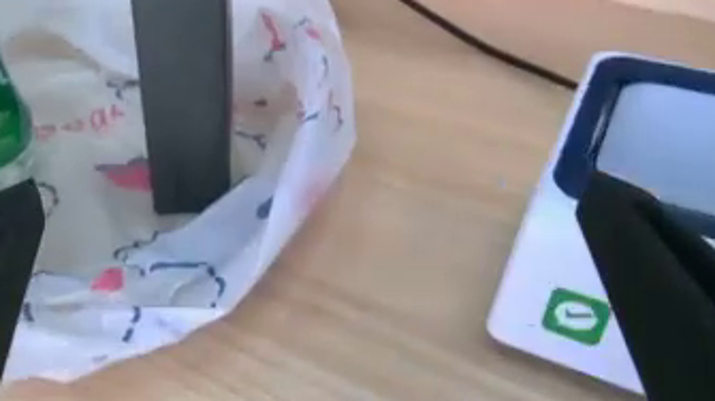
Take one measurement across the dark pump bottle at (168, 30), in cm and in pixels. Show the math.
Actual span: about 3.5 cm
Opposite edges: (134, 32), (228, 27)
Span in the image = sqrt((228 - 134)^2 + (32 - 27)^2) = 94 px
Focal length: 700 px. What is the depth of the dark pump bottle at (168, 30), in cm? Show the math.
Distance from the camera = focal length * actual span / span in the image = 700 * 3.5 / 94 = 26.1 cm
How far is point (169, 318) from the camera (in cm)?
24.7
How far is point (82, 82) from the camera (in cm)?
38.5
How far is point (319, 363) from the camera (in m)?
0.271
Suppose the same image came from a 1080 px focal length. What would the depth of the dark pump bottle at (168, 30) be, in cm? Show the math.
Distance from the camera = focal length * actual span / span in the image = 1080 * 3.5 / 94 = 40.2 cm
